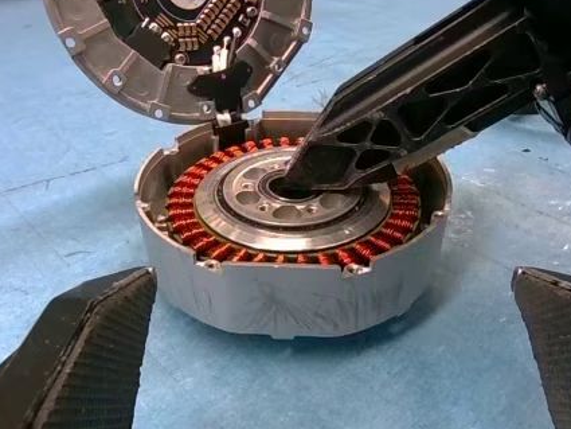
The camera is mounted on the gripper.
I want to know how far the point at (379,389) is from the camera.
Answer: 13.9 centimetres
How far into the scene is the point at (238,78), counting from the camera?
Answer: 19.7 centimetres
Depth check: is the point at (198,402) in front of the point at (67,350) from the camera's point of view?
Answer: no
